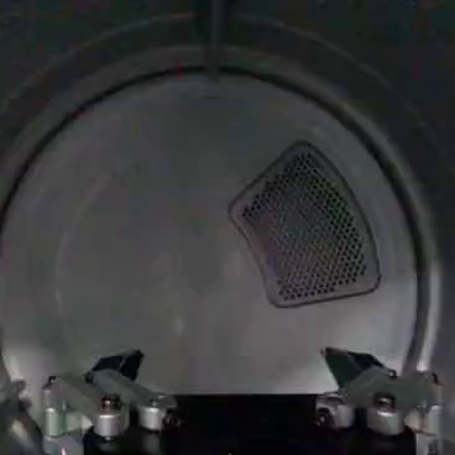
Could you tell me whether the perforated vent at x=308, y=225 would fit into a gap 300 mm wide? Yes.
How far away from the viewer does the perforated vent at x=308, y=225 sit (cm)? Approx. 53.3 cm.
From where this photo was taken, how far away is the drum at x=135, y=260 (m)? Approx. 0.545 m.
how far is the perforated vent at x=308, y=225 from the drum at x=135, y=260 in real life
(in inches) Approx. 9.2 in.
